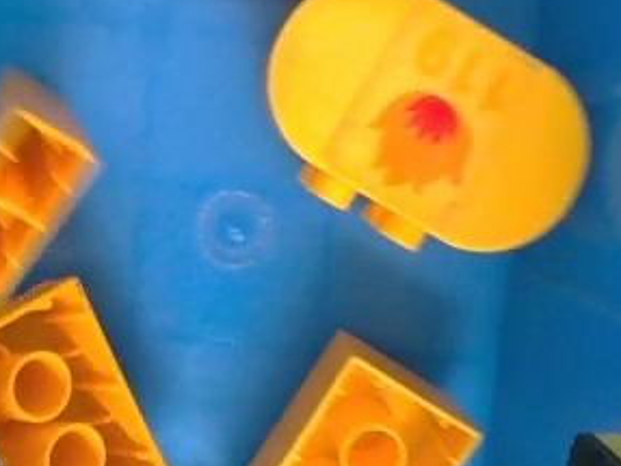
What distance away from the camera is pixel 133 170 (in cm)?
18.4

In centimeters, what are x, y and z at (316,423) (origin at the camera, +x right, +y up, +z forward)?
(0.1, -3.7, 17.2)

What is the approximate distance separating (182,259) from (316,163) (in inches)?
1.86

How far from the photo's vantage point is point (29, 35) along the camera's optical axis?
0.177 m

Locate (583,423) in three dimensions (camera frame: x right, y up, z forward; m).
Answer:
(0.049, -0.034, 0.158)

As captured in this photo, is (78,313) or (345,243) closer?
(78,313)

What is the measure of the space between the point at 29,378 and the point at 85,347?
1.2cm

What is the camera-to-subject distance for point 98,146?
18.2 centimetres

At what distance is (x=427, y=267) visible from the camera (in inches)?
7.63

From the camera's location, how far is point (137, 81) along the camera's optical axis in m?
0.181

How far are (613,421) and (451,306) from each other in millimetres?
54

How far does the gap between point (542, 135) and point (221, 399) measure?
91 mm

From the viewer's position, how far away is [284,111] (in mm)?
154

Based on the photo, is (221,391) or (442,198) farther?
(221,391)

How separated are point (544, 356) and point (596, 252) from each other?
0.027m

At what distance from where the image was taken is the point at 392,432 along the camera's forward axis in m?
0.174

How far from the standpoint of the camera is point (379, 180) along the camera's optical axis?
0.158 meters

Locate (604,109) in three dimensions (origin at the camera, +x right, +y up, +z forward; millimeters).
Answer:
(54, 23, 157)

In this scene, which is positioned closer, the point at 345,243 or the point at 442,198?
the point at 442,198

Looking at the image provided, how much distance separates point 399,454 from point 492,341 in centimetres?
3.7

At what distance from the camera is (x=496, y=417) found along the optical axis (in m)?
0.196
